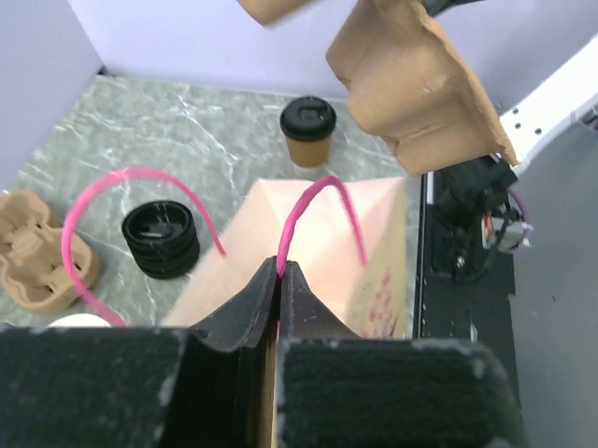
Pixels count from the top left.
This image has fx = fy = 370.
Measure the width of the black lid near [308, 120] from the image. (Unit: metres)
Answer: 0.084 meters
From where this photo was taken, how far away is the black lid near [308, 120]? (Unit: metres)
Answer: 0.544 meters
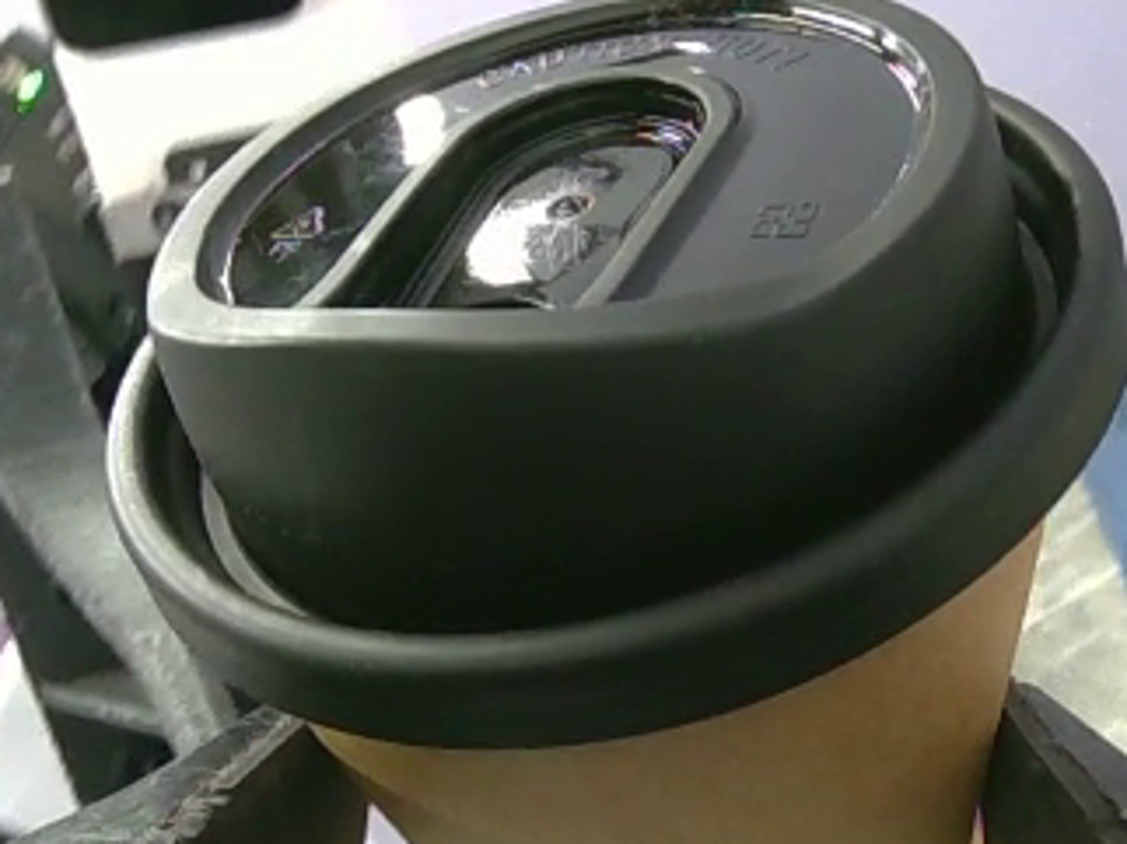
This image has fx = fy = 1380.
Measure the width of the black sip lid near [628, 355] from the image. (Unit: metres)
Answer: 0.079 meters
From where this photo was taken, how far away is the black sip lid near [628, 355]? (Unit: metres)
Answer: 0.081 meters
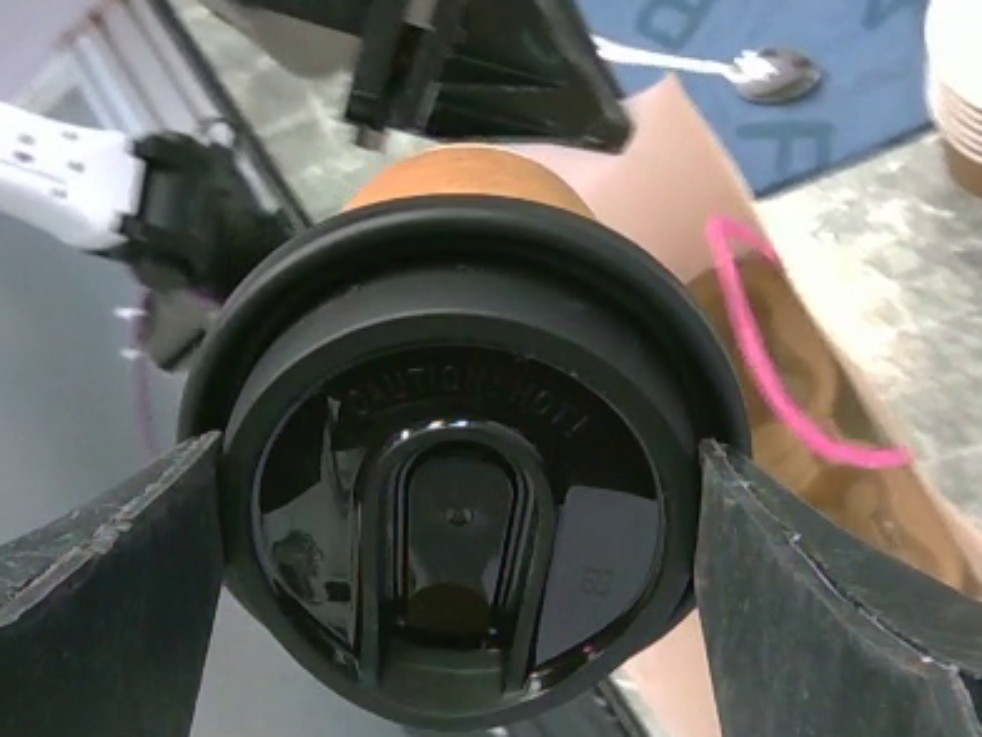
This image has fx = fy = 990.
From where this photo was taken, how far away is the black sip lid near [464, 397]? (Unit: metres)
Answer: 0.137 meters
